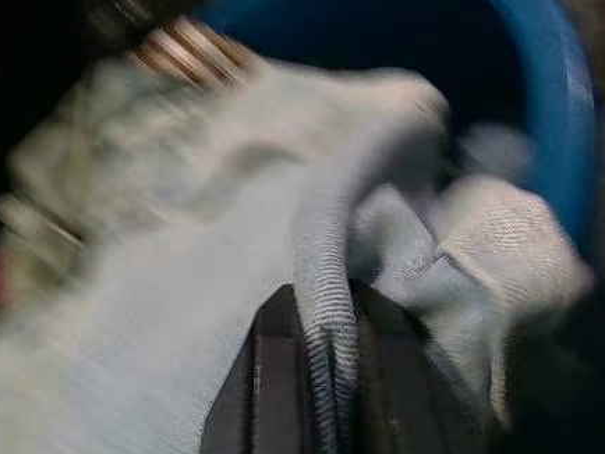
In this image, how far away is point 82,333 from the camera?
5.76 inches

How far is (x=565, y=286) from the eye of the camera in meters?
0.104

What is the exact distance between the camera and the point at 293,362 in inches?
3.13

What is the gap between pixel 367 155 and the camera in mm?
122

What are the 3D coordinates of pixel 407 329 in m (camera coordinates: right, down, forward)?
(0.015, 0.015, 0.084)

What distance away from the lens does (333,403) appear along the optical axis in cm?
8.1

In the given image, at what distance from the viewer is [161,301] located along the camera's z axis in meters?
0.140

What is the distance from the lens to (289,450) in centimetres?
7.0

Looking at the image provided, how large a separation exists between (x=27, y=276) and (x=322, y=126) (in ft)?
0.603

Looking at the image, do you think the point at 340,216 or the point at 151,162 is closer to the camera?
the point at 340,216

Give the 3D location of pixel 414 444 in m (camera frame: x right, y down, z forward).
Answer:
(0.014, 0.027, 0.070)

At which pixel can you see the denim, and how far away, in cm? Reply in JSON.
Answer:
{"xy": [326, 249], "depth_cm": 9.9}

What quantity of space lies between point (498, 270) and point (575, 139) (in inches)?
3.34

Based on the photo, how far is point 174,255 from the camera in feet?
0.533

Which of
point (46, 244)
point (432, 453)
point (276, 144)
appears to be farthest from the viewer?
point (46, 244)

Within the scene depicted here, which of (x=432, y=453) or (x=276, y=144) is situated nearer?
(x=432, y=453)

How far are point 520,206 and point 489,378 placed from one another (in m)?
0.035
